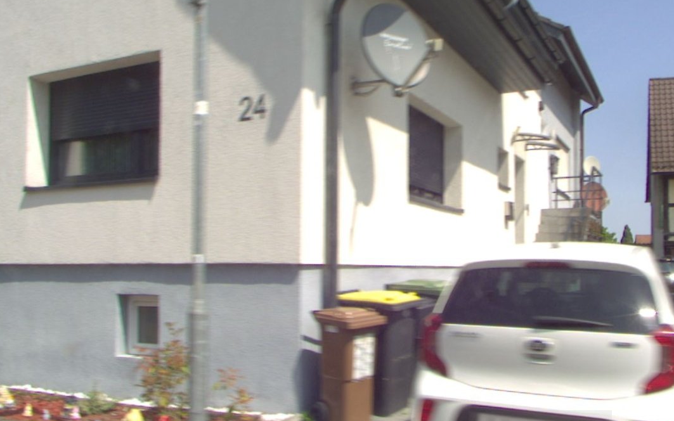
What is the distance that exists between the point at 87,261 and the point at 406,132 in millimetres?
3675

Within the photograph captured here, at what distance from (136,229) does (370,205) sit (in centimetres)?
232

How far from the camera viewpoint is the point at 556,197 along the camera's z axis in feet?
50.9

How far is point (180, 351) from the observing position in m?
5.02

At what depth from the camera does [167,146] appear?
6161 millimetres

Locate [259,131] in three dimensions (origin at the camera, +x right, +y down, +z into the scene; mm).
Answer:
(-679, -662, 5632)

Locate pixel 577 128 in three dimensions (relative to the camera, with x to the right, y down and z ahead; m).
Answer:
(7.18, -2.36, 18.26)

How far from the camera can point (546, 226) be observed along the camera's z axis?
1302cm

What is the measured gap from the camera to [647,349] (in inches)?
119

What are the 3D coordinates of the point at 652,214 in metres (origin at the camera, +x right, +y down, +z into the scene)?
(13.31, 0.14, 25.31)

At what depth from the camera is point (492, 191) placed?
10149 millimetres

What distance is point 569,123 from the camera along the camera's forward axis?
687 inches

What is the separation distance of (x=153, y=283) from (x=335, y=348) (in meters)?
2.16

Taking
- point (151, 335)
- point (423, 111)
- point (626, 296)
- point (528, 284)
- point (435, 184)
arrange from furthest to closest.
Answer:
point (435, 184)
point (423, 111)
point (151, 335)
point (528, 284)
point (626, 296)

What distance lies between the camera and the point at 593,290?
10.7 ft

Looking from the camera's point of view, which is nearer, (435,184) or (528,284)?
(528,284)

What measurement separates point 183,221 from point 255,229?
0.84 meters

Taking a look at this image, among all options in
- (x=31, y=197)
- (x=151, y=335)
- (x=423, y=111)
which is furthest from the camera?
(x=423, y=111)

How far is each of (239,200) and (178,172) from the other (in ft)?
2.50

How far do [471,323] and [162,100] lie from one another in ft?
14.1

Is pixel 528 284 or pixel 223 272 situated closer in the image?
pixel 528 284

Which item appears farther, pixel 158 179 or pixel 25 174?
pixel 25 174

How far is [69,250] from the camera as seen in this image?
679 cm
